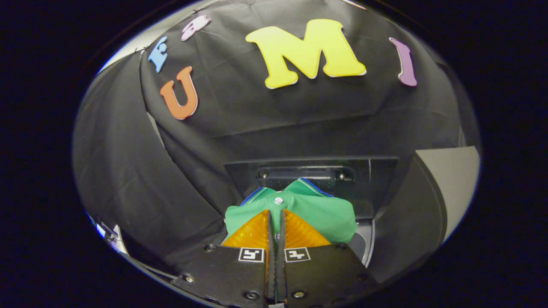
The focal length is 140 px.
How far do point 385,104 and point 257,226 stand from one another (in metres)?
0.593

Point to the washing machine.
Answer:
(377, 179)

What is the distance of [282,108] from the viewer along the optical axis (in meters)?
0.481

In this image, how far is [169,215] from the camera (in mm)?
670

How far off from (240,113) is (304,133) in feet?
0.912

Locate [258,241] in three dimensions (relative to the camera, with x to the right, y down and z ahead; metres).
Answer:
(-0.014, 0.072, 0.081)

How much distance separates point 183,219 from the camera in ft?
2.551

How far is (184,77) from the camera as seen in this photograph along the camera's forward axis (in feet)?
1.485

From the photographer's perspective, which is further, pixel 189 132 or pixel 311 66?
pixel 189 132

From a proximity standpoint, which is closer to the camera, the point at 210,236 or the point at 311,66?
the point at 311,66

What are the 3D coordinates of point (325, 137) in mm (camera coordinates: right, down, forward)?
(186, -83, 519)

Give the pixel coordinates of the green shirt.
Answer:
(299, 209)

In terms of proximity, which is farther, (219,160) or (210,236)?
(210,236)

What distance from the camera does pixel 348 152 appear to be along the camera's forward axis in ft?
1.765

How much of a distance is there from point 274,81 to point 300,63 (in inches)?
4.77

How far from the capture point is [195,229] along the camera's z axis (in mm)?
868

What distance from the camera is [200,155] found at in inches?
29.01

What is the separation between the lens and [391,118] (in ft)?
1.301

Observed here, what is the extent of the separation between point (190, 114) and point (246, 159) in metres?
0.410
